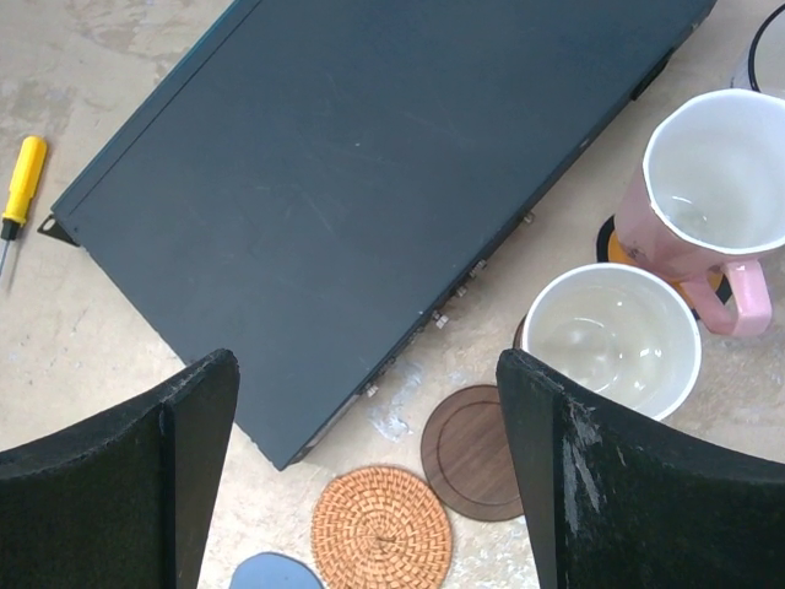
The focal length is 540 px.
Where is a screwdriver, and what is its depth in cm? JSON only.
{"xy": [32, 150], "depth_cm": 48.3}
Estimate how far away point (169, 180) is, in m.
0.409
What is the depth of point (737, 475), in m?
0.061
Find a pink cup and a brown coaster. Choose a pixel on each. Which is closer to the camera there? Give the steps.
Pink cup: at (729, 190), depth: about 29.6 cm
Brown coaster: at (465, 457), depth: about 36.2 cm
Comparison: 29.6 < 36.2
Answer: pink cup
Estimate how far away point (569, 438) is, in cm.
9.7
